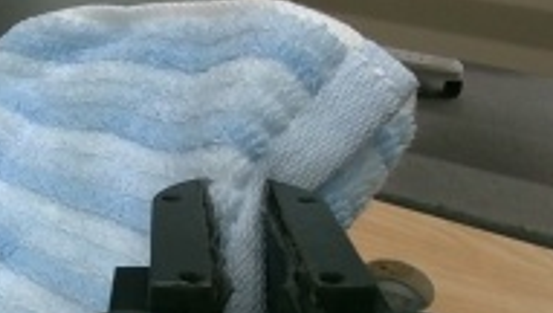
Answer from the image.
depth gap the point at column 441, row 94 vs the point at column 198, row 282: 1842 mm
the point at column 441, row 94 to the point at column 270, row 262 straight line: 1888 mm
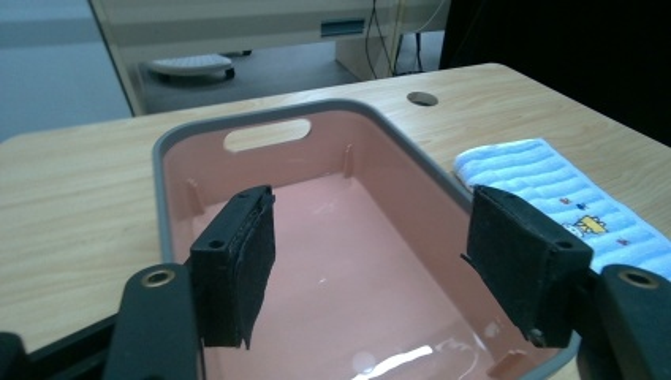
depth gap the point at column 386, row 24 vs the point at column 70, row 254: 1251 mm
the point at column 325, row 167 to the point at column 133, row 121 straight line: 274 mm
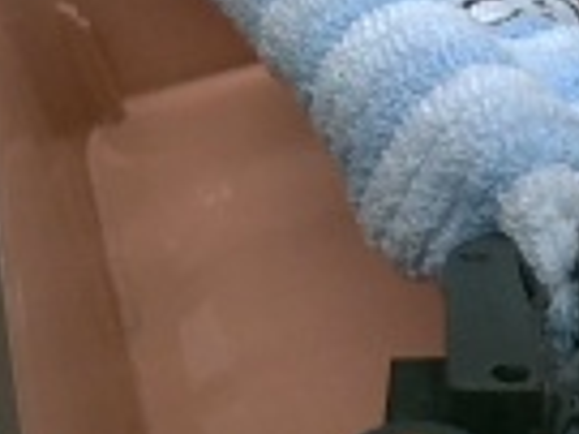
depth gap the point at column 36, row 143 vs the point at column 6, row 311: 72 mm
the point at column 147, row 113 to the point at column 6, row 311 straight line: 155 mm
